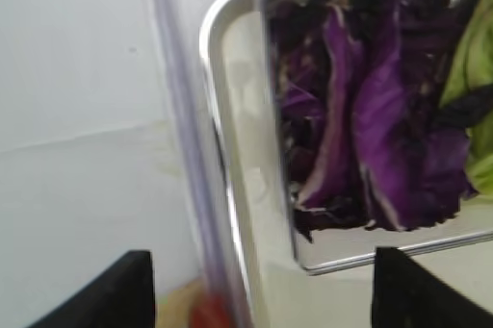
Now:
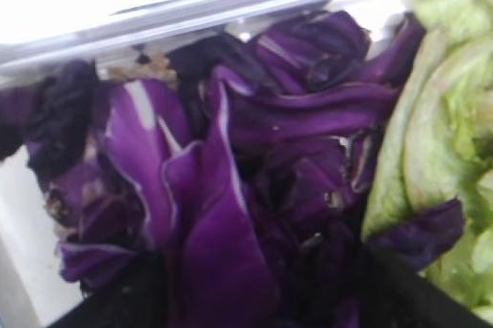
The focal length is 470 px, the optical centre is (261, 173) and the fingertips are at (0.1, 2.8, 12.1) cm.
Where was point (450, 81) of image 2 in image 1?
out of view
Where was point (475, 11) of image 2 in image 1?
out of view
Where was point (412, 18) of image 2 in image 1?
out of view
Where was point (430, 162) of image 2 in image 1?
[480, 64]
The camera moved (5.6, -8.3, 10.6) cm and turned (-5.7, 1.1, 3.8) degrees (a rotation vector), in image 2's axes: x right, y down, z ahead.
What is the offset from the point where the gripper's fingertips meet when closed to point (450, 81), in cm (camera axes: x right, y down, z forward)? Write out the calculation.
In image 1: out of view, so can't triangulate
Depth ~ 12.5 cm
Right of the camera = (x - centre x) * depth / focal length = (450 - 261) * 12.5 / 470 = 5.0 cm
Down from the camera = (y - centre y) * depth / focal length = (81 - 173) * 12.5 / 470 = -2.4 cm
From the fingertips = (right, down, depth) - fingertips = (5.0, -2.4, 12.5) - (0.1, 2.8, 12.1) = (4.9, -5.2, 0.4) cm
Would the fingertips close on that exact spot? no
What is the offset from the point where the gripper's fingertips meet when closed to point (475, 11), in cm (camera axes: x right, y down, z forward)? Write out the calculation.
In image 1: out of view, so can't triangulate
Depth ~ 12.6 cm
Right of the camera = (x - centre x) * depth / focal length = (475 - 261) * 12.6 / 470 = 5.7 cm
Down from the camera = (y - centre y) * depth / focal length = (11 - 173) * 12.6 / 470 = -4.3 cm
From the fingertips = (right, down, depth) - fingertips = (5.7, -4.3, 12.6) - (0.1, 2.8, 12.1) = (5.6, -7.1, 0.5) cm
Would the fingertips close on that exact spot? no
